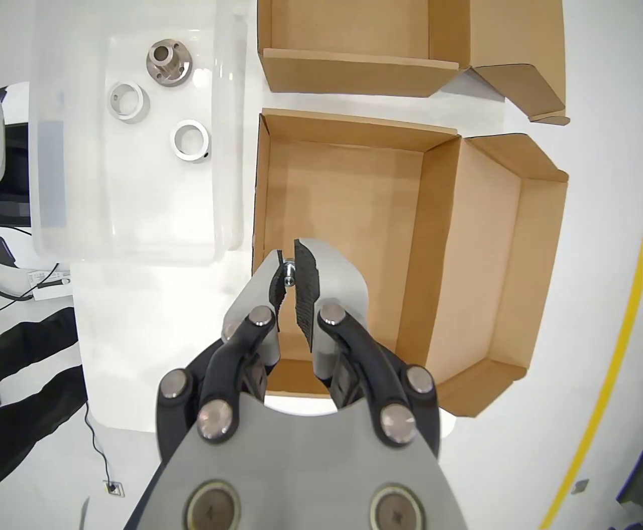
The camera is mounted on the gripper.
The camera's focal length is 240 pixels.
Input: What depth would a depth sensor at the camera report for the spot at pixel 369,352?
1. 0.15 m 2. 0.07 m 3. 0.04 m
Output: 2
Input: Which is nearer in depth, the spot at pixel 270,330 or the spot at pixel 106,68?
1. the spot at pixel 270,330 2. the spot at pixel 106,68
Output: 1
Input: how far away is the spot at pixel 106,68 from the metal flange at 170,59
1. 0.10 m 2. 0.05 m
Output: 1
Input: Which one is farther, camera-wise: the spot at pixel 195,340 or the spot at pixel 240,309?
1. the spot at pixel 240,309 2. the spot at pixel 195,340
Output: 2
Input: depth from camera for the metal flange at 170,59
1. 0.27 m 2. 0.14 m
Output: 1
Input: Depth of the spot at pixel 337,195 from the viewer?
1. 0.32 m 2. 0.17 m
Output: 1
